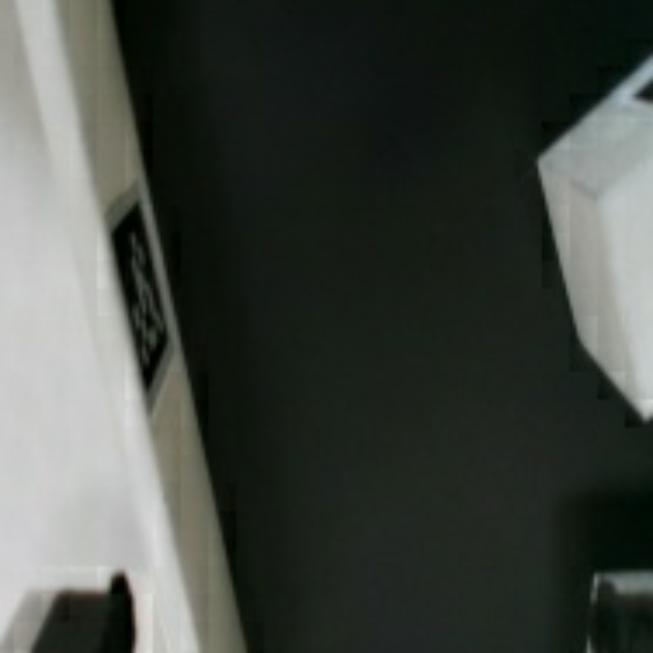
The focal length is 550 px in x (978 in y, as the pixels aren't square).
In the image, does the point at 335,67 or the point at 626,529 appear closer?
the point at 335,67

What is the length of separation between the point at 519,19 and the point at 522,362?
0.159 ft

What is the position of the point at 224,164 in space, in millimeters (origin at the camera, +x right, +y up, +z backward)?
(-24, 22, -131)

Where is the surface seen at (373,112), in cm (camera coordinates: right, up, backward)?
(1.1, 2.9, -13.1)

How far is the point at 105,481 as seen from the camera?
0.470ft

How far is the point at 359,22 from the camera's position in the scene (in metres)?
0.127

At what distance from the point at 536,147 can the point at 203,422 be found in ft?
0.301

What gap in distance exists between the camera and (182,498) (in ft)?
0.409

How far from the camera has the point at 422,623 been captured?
0.156 m

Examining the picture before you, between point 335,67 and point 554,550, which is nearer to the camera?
point 335,67

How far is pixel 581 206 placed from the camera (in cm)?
11.6

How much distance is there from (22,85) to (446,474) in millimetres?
117

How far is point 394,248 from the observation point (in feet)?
0.447

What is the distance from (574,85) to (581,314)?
31 mm

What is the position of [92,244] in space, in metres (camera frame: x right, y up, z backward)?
(-0.044, 0.009, -0.103)

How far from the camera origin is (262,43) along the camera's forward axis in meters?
0.126

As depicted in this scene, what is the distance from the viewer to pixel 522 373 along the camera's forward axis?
144 mm

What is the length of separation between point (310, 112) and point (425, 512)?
0.068 m

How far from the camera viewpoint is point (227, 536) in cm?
14.8
